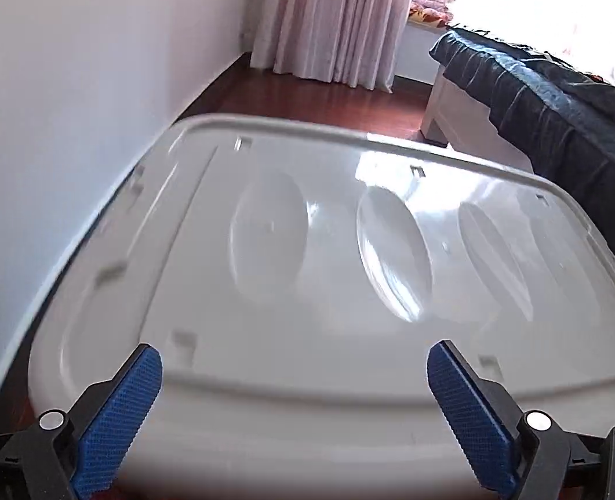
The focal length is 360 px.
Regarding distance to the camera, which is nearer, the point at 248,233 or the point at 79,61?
the point at 248,233

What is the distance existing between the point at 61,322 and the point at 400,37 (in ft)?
6.710

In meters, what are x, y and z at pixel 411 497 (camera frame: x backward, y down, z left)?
(-0.165, 0.144, -0.061)

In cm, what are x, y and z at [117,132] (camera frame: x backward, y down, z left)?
(-69.8, -26.9, 43.1)

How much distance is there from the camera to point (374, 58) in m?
1.739

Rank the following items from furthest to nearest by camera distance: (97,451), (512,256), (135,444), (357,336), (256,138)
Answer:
1. (256,138)
2. (512,256)
3. (357,336)
4. (135,444)
5. (97,451)

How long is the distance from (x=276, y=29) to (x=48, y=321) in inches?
75.85

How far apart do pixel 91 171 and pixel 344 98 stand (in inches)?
53.97

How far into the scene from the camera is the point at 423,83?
1.960 meters

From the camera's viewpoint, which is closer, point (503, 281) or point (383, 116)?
point (503, 281)

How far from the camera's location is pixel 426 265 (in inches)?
12.44

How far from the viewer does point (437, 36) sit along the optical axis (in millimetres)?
1744

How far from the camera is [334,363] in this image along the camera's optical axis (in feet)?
0.743

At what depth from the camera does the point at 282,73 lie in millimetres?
1845

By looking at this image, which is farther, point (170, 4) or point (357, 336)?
point (170, 4)

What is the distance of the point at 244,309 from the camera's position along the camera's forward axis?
248 mm

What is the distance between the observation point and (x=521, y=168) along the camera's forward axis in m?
0.740

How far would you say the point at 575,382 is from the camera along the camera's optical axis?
9.07 inches

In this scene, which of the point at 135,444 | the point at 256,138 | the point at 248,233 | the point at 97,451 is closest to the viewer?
the point at 97,451

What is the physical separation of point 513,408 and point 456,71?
1237 mm

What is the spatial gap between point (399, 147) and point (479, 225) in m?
0.168

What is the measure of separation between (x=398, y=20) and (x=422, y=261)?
1.823 meters

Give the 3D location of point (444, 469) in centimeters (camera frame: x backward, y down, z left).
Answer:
(-17.3, 13.1, -8.3)
